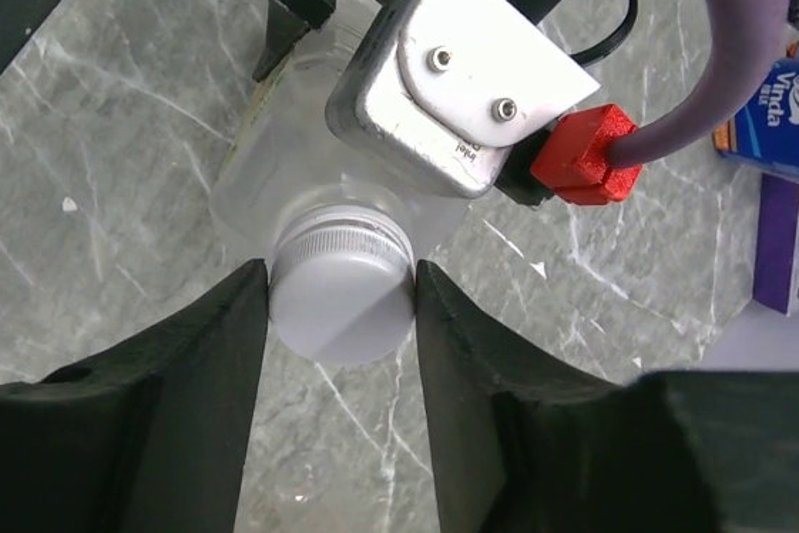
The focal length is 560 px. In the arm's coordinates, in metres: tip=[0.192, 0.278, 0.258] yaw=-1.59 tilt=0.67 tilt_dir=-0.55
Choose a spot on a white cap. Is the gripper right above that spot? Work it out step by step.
White cap: at (342, 301)
Where the gripper would land: (339, 274)
Gap right in the image: about -0.002 m
Gap up in the image: about -0.004 m
Image right, in the arm's axes = (cos(yaw), sin(yaw)) = (cos(-1.59), sin(-1.59)) = (-0.019, -1.000)
Image up, in the arm's axes = (-sin(yaw), cos(yaw)) = (1.000, -0.019)
Move = gap right * image right + gap up * image up = -0.002 * (-0.019, -1.000) + (-0.004) * (1.000, -0.019) = (-0.004, 0.002) m
Target = tip + move = (0.192, 0.278) + (-0.004, 0.002) = (0.188, 0.280) m
Length of the move = sqrt((-0.004)^2 + 0.002^2) = 0.004 m
Lined up (within 0.02 m)? 0.004 < 0.02, so yes
